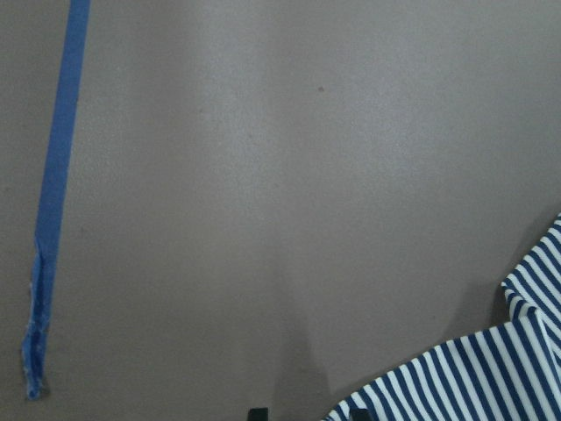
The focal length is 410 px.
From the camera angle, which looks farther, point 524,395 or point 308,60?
point 308,60

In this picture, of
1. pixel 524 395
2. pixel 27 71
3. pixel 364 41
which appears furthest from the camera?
pixel 364 41

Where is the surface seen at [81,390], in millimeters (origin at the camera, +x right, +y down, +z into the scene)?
(-76, 68, 155)

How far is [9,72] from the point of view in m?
0.19

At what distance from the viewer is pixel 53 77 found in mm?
190

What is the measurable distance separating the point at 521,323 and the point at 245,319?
115 millimetres

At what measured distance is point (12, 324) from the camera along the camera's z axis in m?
0.16

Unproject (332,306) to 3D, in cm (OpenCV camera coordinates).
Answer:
(2.3, 4.1, 17.8)

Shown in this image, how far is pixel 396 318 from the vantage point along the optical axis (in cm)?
18.0

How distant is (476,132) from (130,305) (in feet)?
0.62

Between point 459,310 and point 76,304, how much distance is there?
0.540 feet

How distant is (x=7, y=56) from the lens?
19.0 centimetres

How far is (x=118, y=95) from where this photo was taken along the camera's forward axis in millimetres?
192

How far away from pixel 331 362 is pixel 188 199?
9.4cm

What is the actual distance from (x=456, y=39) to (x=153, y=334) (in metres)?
0.22

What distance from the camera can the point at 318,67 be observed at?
0.21 metres

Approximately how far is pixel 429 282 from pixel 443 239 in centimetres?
2.3

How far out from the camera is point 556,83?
0.23 metres

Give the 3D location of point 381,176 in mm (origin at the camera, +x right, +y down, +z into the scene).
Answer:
(49, -18, 199)

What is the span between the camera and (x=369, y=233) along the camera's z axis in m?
0.19

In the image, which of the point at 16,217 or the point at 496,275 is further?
the point at 496,275

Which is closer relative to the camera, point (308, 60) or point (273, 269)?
point (273, 269)

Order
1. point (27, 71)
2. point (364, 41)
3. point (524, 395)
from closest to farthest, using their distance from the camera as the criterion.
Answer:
point (524, 395)
point (27, 71)
point (364, 41)
